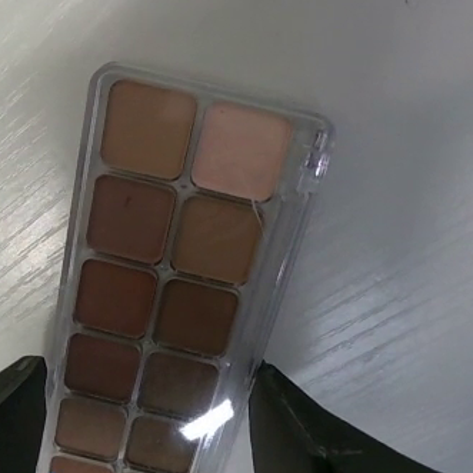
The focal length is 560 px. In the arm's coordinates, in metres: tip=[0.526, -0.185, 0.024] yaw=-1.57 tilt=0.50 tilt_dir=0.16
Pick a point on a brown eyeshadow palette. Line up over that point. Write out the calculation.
Brown eyeshadow palette: pixel (197, 180)
Going straight down, the gripper lands at: (144, 373)
Offset right in the picture ≈ 0.013 m
Offset up in the picture ≈ 0.052 m
Picture right, in the arm's axes = (cos(yaw), sin(yaw)) = (cos(-1.57), sin(-1.57)) = (0.001, -1.000)
Picture up, in the arm's axes = (-sin(yaw), cos(yaw)) = (1.000, 0.001)
Move = offset right × picture right + offset up × picture up = 0.013 × (0.001, -1.000) + 0.052 × (1.000, 0.001) = (0.052, -0.013) m
New position = tip + move = (0.526, -0.185) + (0.052, -0.013) = (0.578, -0.198) m
Length of the move = √(0.052² + (-0.013)²) = 0.054 m
Lined up to begin with (within 0.02 m)? 0.054 ≥ 0.02, so no
